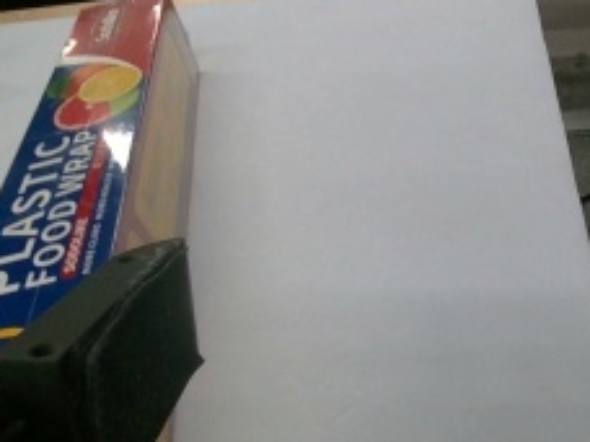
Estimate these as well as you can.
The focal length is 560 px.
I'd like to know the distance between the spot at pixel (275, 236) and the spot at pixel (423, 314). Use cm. 7.8
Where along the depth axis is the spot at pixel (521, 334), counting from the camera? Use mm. 176
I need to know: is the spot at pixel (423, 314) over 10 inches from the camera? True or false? False
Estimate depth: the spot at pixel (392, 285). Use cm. 20.8
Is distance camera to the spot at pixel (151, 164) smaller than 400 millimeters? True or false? True
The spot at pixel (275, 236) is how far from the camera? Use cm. 24.6
